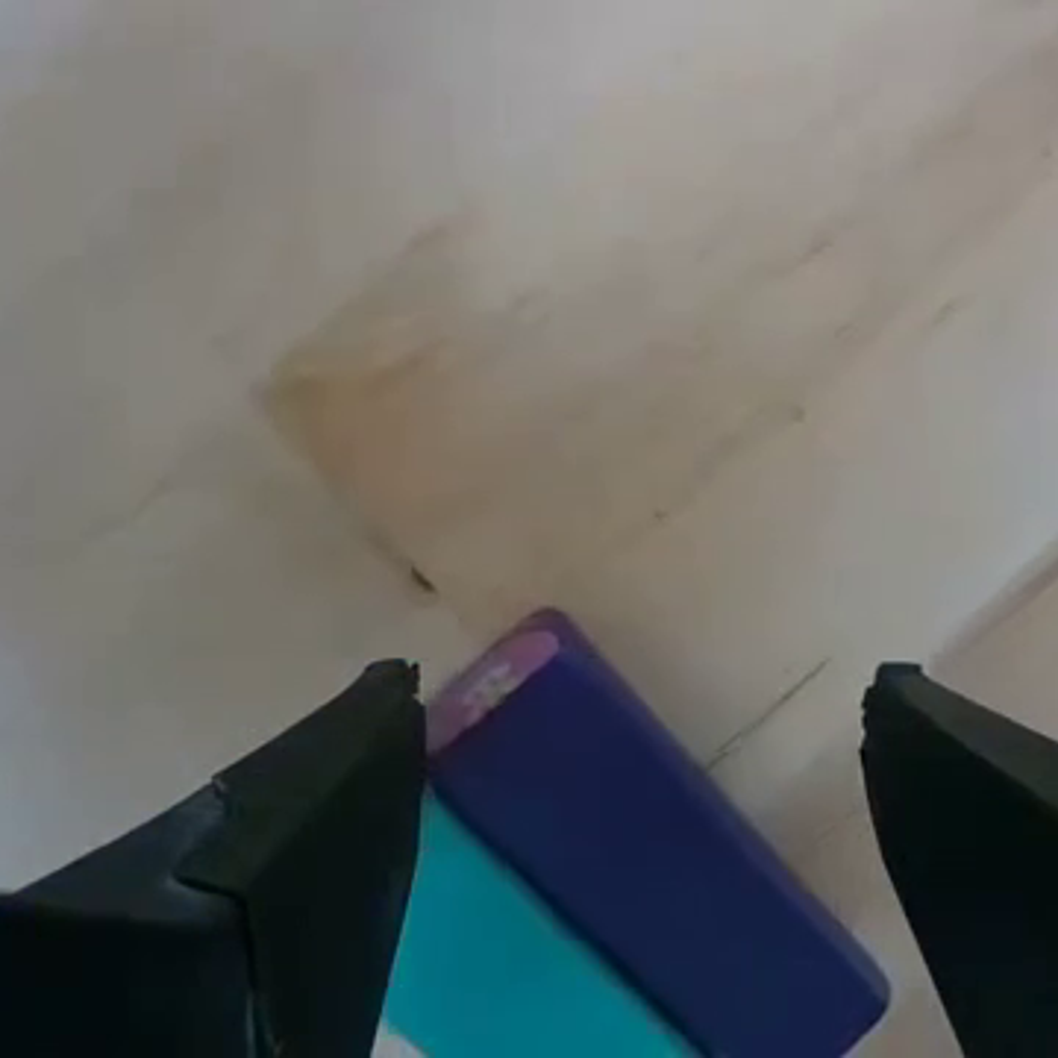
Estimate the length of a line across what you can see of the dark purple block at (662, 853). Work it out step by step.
Real span ≈ 2.4 cm
Edges: (577, 929), (722, 800)
Apparent span = sqrt((722 - 577)^2 + (929 - 800)^2) = 194 px
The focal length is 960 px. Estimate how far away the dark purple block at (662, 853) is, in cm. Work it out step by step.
Distance from the camera = focal length * real span / apparent span = 960 * 2.4 / 194 = 11.9 cm
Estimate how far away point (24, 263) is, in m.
0.101
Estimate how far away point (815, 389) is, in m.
0.126
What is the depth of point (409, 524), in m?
0.117
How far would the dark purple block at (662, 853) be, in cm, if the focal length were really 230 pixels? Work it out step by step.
Distance from the camera = focal length * real span / apparent span = 230 * 2.4 / 194 = 2.8 cm
